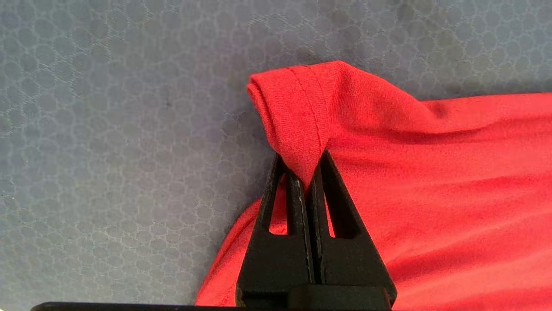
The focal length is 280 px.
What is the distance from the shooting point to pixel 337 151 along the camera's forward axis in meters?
0.12

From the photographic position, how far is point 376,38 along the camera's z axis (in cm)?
11.6

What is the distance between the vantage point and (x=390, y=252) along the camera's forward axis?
0.450ft

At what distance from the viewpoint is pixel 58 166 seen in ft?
0.40

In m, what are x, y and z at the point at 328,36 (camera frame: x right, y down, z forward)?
(0.021, -0.051, 0.114)

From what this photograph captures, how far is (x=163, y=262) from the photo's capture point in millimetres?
140

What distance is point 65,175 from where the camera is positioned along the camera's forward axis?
0.12 m

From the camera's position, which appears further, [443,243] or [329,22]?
[443,243]

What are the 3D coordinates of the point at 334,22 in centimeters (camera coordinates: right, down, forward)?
(2.4, -5.6, 11.2)

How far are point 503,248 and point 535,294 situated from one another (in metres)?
0.05

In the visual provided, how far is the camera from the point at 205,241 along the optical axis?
0.14 meters

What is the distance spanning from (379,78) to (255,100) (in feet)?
0.16

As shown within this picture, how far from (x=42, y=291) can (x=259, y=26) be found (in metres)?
0.17

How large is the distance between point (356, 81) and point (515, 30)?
8.0 centimetres

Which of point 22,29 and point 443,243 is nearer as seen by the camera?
point 22,29

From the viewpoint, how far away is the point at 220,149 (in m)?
0.12

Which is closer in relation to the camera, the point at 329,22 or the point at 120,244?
the point at 329,22

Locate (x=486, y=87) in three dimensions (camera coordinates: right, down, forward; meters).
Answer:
(0.096, -0.033, 0.126)

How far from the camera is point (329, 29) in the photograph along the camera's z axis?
0.11m

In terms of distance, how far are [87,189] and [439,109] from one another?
0.522ft

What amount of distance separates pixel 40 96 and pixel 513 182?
0.706 ft
